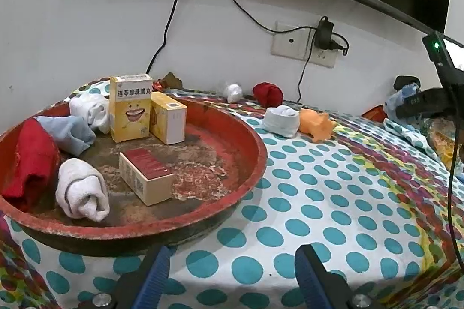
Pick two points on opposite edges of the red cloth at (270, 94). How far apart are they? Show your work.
Actual size ~ 6.7 cm
Edges: (253, 94), (283, 94)
Apparent size = 283 - 253 = 30 px
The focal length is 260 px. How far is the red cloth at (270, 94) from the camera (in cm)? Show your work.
Distance from the camera = focal length * actual size / apparent size = 260 * 6.7 / 30 = 58.1 cm
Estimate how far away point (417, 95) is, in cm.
25.4
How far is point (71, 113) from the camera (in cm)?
33.5
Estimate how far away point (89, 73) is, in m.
0.576
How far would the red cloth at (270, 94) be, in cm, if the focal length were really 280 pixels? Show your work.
Distance from the camera = focal length * actual size / apparent size = 280 * 6.7 / 30 = 62.5 cm
